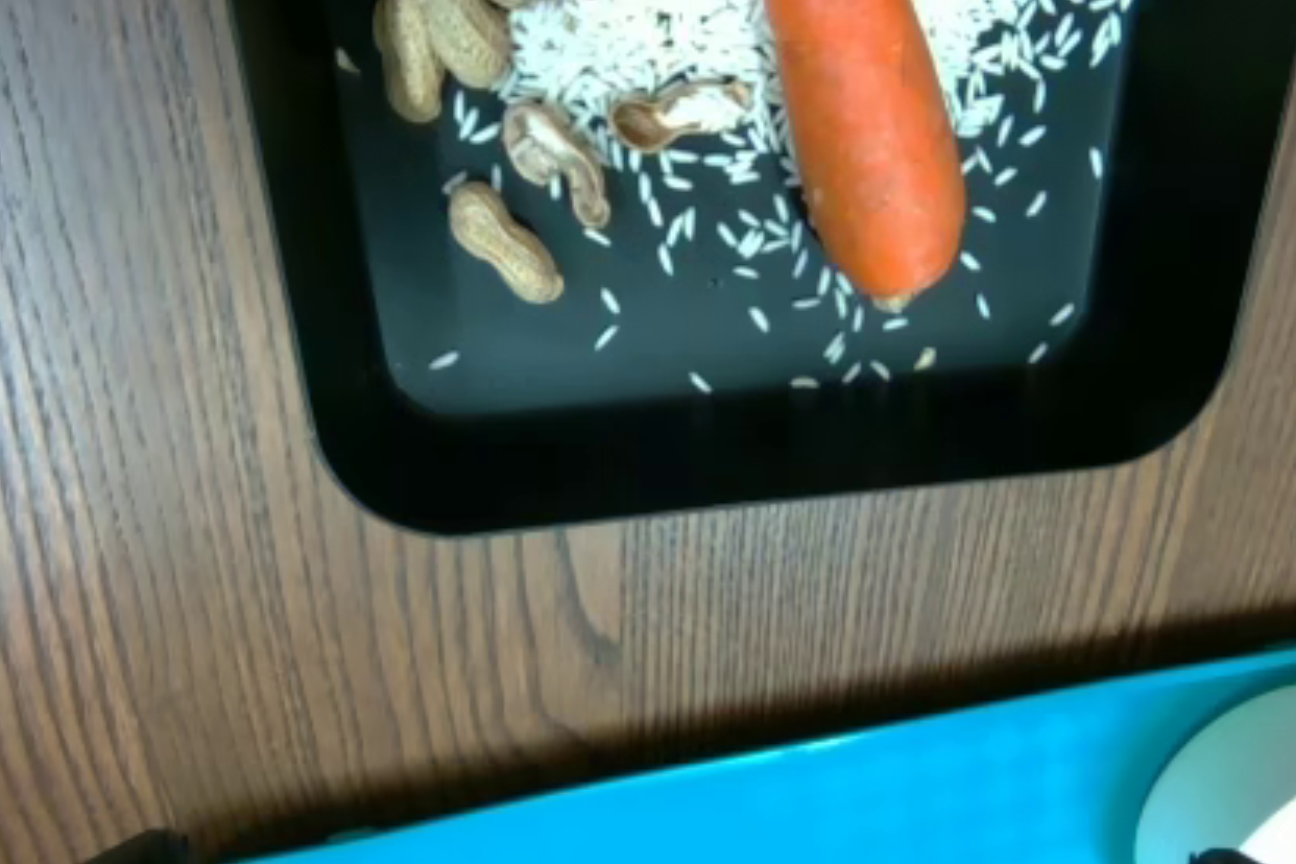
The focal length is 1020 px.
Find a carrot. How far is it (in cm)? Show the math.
Location: (865, 101)
Opposite edges: (797, 141), (948, 112)
Apparent span = sqrt((948 - 797)^2 + (141 - 112)^2) = 154 px
Physical span: about 2.9 cm
Depth = focal length * physical span / apparent span = 1020 * 2.9 / 154 = 19.2 cm
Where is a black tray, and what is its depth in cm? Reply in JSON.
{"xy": [558, 433], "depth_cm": 22.9}
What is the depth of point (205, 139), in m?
0.195
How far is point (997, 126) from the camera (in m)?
0.220
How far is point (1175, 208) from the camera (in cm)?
21.7
